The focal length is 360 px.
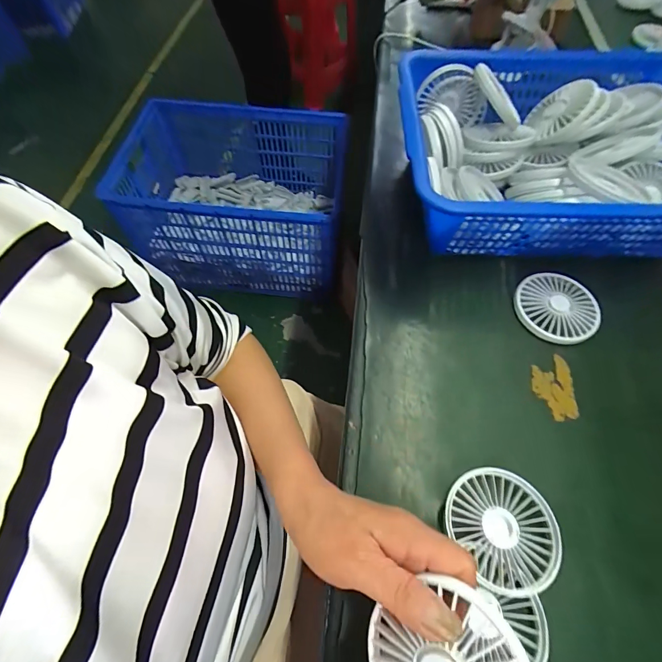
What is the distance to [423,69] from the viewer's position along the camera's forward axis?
458 mm

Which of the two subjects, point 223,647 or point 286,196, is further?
point 286,196

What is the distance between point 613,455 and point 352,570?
293 mm

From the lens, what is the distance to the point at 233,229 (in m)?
0.967

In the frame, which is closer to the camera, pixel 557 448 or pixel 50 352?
pixel 50 352

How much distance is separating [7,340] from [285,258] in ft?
3.144

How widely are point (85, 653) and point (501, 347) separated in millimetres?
390

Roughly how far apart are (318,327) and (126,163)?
741mm

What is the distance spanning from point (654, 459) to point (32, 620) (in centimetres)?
46.5

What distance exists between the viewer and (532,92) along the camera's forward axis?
49.7 cm

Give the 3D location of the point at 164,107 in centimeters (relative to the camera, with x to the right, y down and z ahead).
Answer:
(-49.3, -66.2, 105.5)

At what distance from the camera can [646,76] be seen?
47.8cm

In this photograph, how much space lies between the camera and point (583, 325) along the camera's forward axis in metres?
0.384

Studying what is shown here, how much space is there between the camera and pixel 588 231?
0.382m

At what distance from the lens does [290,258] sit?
3.565ft

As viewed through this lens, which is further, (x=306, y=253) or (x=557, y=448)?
(x=306, y=253)

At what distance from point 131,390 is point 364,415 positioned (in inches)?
8.58

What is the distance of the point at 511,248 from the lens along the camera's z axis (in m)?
0.420

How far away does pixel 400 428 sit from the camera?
1.124 feet

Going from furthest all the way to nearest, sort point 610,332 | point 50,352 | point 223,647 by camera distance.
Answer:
point 610,332 → point 223,647 → point 50,352

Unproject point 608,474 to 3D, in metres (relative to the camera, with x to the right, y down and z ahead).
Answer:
(0.260, 0.134, 0.333)

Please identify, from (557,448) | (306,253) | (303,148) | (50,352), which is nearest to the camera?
(50,352)

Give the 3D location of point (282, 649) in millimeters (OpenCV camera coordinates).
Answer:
(-53, 348, 389)
